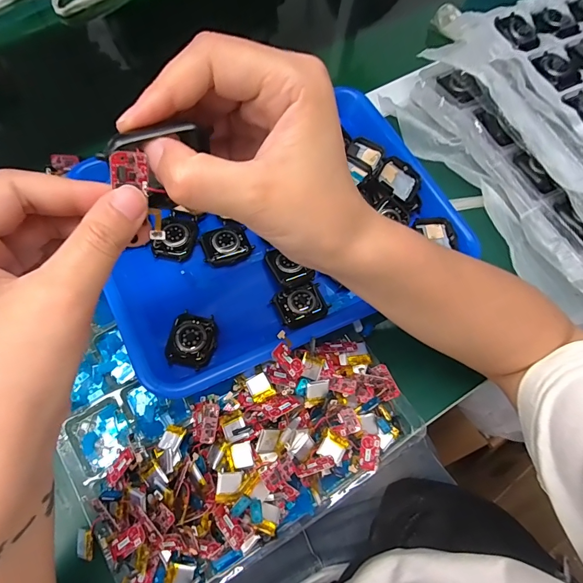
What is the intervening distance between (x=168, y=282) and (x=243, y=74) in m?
0.206

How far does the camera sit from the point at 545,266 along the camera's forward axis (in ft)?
1.263

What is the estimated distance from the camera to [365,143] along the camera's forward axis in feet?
1.333

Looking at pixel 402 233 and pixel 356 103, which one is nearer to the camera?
pixel 402 233

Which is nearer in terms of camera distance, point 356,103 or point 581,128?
point 581,128

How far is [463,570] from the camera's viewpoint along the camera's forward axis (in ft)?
0.833

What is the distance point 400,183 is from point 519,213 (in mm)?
118

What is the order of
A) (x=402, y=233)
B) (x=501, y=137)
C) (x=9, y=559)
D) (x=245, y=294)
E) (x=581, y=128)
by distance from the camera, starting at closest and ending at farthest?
(x=9, y=559), (x=402, y=233), (x=245, y=294), (x=581, y=128), (x=501, y=137)

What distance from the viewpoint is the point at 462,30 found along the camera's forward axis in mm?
421

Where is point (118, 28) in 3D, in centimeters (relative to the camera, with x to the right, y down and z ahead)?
(-31.5, -46.7, 68.7)

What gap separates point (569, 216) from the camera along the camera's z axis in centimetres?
37.8

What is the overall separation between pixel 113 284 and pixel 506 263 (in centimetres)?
36.1

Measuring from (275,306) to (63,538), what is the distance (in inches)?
9.74

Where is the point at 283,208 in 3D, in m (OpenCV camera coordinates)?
(-0.005, -0.034, 0.160)

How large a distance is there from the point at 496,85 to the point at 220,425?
39.8 centimetres

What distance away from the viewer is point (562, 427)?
244mm

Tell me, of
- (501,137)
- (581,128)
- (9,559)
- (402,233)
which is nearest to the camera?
(9,559)

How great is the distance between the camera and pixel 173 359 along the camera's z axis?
284 mm

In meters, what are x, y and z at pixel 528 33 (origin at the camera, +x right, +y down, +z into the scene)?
(0.222, -0.243, 0.411)

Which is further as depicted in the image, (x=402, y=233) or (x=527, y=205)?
(x=527, y=205)

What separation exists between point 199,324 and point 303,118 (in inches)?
7.33

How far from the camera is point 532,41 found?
0.408 metres

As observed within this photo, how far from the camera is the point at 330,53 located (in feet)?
3.055
